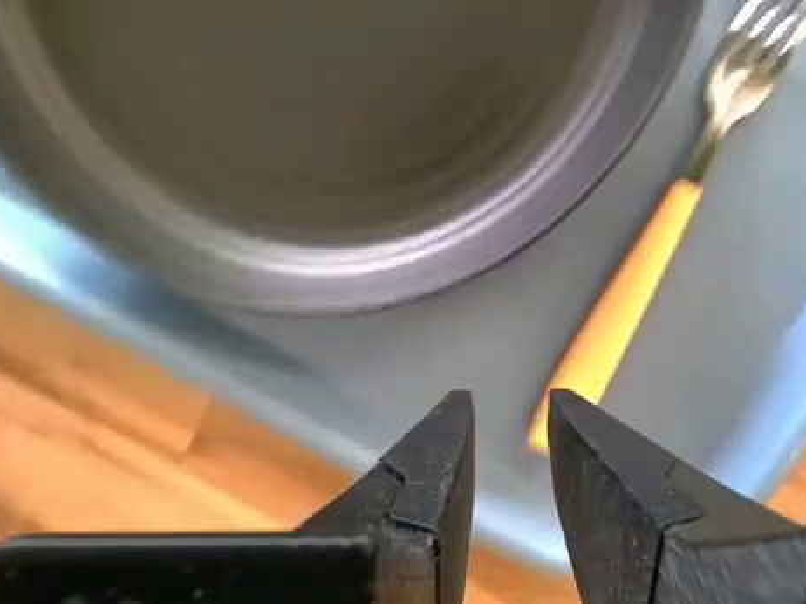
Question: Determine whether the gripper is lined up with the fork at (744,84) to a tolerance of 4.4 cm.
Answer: no

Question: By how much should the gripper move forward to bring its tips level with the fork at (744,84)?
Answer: It's 121 mm.

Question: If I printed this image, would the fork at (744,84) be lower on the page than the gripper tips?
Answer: No.

